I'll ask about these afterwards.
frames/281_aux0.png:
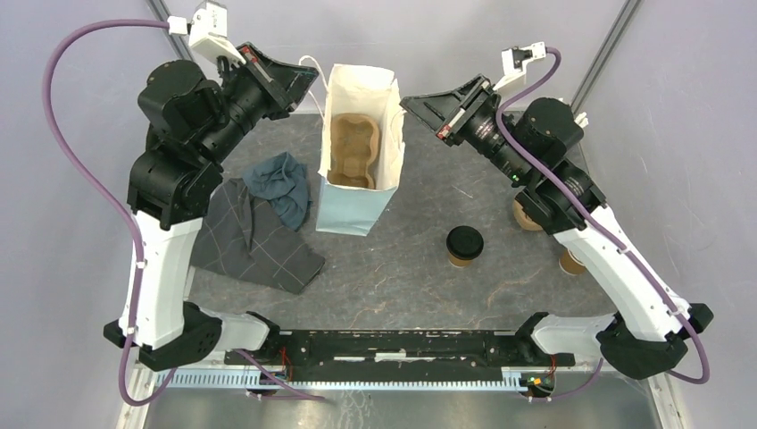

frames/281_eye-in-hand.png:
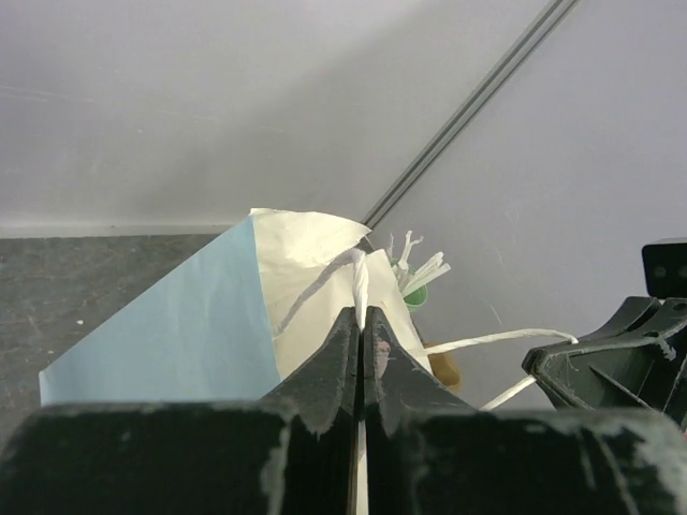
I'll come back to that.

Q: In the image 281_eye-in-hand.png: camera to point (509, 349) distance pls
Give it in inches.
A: 35.7 in
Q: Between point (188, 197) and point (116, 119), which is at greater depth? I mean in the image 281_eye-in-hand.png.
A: Point (188, 197)
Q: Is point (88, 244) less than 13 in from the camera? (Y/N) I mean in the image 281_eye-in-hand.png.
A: N
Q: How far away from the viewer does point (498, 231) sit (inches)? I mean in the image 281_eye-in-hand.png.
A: 35.9 in
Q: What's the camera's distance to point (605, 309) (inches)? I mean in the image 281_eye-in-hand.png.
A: 30.2 in
